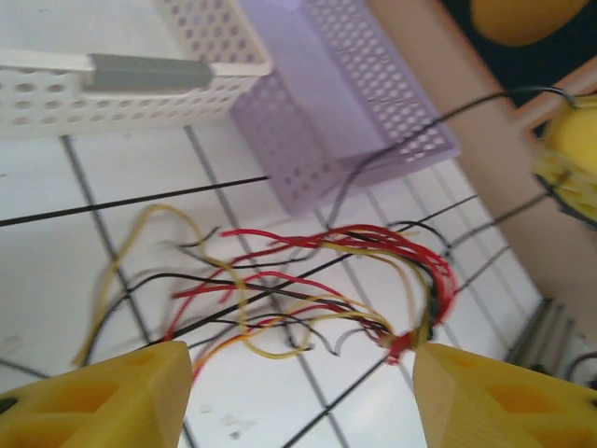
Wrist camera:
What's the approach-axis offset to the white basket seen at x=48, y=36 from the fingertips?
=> 24.7 centimeters.
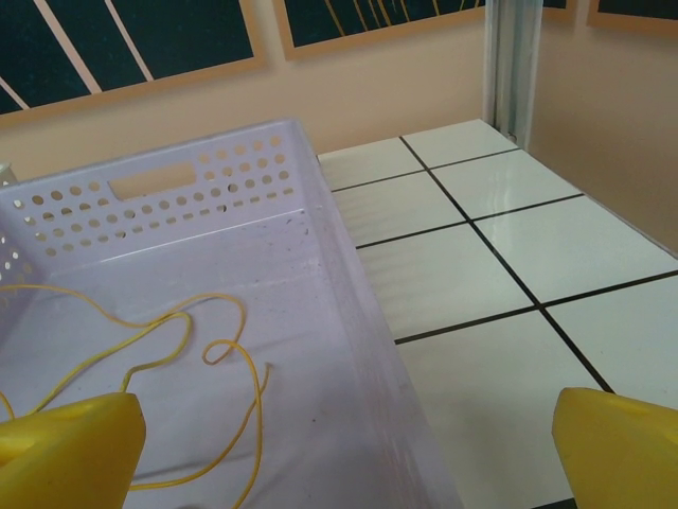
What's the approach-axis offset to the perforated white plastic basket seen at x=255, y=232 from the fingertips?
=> 26.1 centimeters.
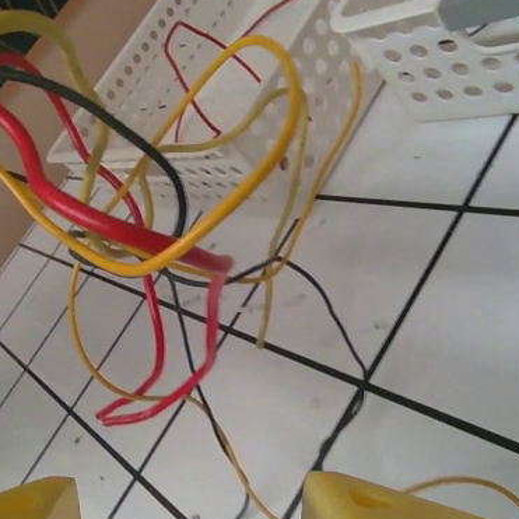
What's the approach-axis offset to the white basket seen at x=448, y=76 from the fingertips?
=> 22.3 centimeters.
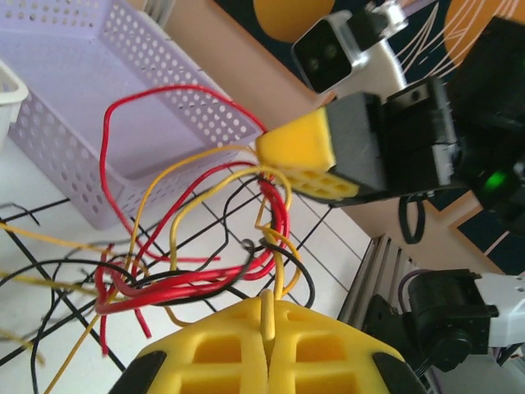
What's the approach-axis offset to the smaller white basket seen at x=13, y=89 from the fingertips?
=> 20.3 centimeters.
